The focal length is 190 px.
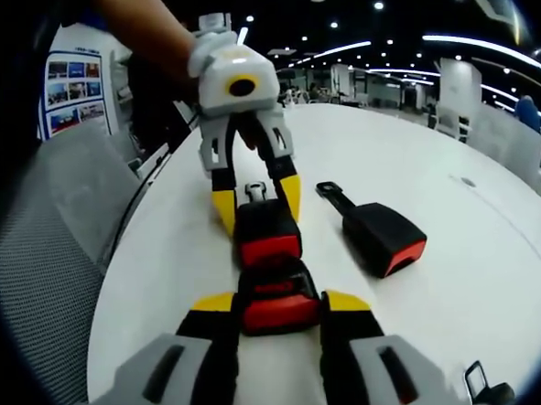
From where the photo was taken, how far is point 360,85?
4832 millimetres

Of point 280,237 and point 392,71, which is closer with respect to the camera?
point 280,237

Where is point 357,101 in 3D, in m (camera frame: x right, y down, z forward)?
(2.652, -3.136, 4.954)

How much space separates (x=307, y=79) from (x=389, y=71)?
280.8 cm

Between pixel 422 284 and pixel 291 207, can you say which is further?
pixel 291 207

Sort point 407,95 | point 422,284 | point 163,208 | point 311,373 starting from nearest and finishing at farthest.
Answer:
point 311,373
point 422,284
point 163,208
point 407,95

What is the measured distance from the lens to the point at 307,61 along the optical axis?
5106mm

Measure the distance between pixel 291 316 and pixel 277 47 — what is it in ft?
22.957

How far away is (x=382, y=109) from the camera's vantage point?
4700 millimetres

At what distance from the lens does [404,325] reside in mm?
86

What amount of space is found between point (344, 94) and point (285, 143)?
602.3 cm

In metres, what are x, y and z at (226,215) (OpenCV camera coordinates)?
(-0.041, 0.012, 0.177)

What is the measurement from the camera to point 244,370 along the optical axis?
0.262ft

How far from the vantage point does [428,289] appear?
103mm

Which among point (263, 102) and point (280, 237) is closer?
point (280, 237)

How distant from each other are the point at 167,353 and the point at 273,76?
7.61 inches

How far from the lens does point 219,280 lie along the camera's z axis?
0.463ft

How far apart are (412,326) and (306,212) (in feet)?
0.505

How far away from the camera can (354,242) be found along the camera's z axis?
0.502 ft

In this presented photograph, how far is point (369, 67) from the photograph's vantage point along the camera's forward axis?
452.4 cm

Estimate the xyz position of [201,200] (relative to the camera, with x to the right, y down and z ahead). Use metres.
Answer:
(-0.093, -0.003, 0.251)

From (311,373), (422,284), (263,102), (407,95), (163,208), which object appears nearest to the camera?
(311,373)

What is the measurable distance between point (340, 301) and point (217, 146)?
0.171 meters
